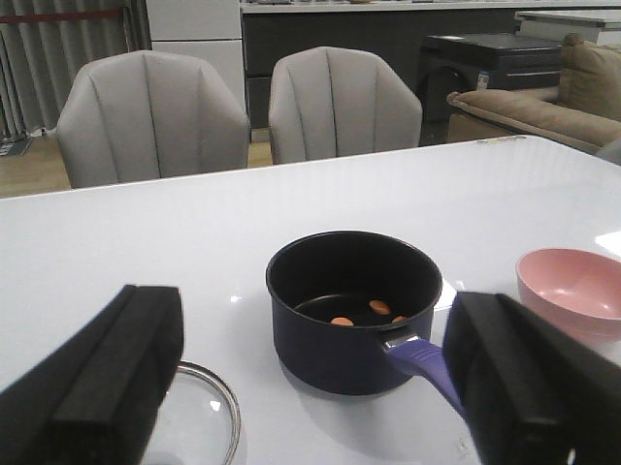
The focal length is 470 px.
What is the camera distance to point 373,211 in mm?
784

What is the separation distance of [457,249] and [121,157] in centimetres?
97.6

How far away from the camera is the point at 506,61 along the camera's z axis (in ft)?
6.449

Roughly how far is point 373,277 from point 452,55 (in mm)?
1961

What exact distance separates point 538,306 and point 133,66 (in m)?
1.188

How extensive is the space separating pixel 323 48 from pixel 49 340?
1187mm

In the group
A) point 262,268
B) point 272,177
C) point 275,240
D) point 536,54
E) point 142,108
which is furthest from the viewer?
point 536,54

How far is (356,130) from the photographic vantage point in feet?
4.837

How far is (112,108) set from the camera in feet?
4.157

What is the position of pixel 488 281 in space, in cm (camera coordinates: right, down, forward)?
(22.2, 8.8, 59.9)

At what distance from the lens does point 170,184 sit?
887mm

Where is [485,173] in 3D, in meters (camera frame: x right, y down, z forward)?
(0.340, -0.073, 0.932)

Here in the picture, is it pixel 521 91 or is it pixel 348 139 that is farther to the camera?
pixel 521 91

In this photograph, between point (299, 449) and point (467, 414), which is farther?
point (299, 449)

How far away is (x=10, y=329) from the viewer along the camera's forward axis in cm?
51.9

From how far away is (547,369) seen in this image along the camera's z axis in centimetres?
7.5

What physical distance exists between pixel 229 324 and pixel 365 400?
6.86 inches

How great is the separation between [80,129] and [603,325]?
3.824 feet

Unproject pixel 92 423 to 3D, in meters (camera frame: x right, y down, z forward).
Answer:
(-0.032, 0.031, 0.069)

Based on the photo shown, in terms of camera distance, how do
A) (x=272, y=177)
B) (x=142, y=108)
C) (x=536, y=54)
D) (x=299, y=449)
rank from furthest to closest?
1. (x=536, y=54)
2. (x=142, y=108)
3. (x=272, y=177)
4. (x=299, y=449)

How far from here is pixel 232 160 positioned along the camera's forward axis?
133.0 cm

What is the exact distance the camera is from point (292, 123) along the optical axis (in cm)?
134.8

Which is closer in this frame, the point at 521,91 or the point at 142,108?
the point at 142,108
